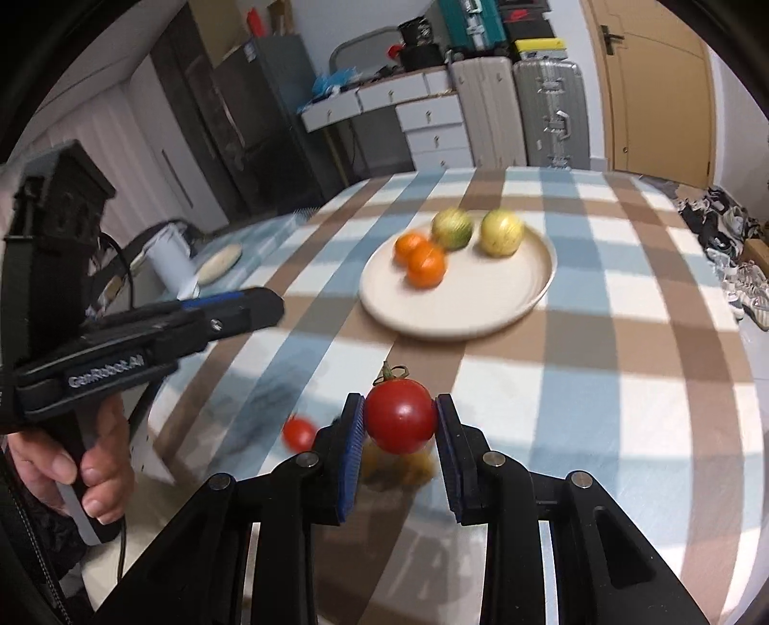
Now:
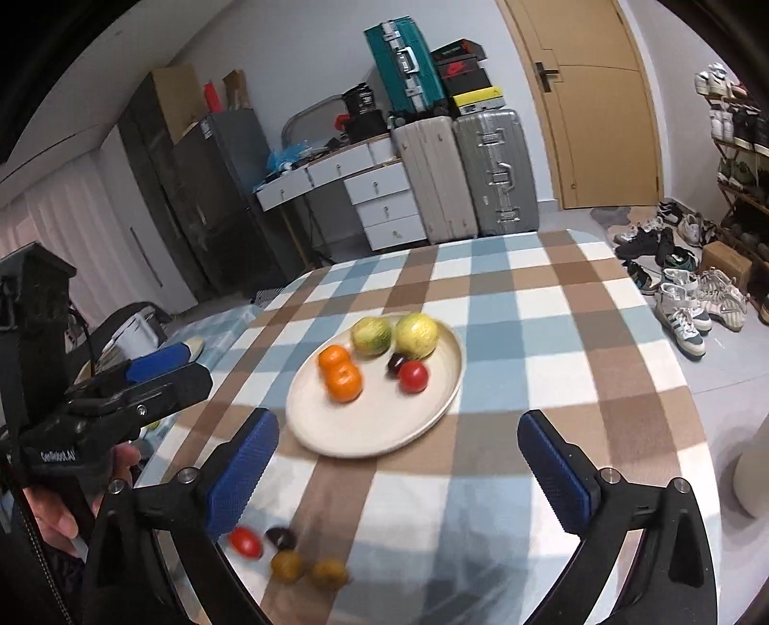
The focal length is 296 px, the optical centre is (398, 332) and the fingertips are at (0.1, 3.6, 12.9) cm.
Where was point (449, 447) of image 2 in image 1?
[540, 339]
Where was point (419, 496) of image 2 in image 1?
[513, 382]
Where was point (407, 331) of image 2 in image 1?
[495, 224]
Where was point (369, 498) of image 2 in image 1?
[457, 380]
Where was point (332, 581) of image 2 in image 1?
[420, 472]
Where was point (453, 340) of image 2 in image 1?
[539, 241]
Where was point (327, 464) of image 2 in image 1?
[405, 348]
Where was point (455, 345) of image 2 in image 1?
[542, 247]
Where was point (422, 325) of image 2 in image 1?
[511, 221]
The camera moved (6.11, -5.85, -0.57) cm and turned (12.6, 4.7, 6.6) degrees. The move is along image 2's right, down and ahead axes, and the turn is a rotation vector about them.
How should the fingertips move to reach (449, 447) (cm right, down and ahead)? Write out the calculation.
Match in image 1: (540, 339)
Lens distortion: too large to triangulate
Estimated depth ≈ 24.5 cm
Right of the camera ≈ 4.5 cm
Down from the camera ≈ 10.2 cm
From the fingertips = (right, down, depth) - fingertips = (4.5, 10.2, 24.5) - (0.1, 3.6, 12.9) = (4.4, 6.6, 11.6) cm
If I closed now, would that point be between the fingertips? no
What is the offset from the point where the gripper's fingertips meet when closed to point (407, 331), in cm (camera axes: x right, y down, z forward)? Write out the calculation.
Match in image 1: (495, 224)
Lens distortion: too large to triangulate
Estimated depth ≈ 32.3 cm
Right of the camera = (x - centre x) × depth / focal length = (407 - 398) × 32.3 / 296 = 1.0 cm
Down from the camera = (y - centre y) × depth / focal length = (331 - 332) × 32.3 / 296 = -0.1 cm
From the fingertips = (right, down, depth) - fingertips = (1.0, -0.1, 32.3) - (0.1, 3.6, 12.9) = (0.9, -3.7, 19.4) cm
If I closed now, would that point be between the fingertips? no
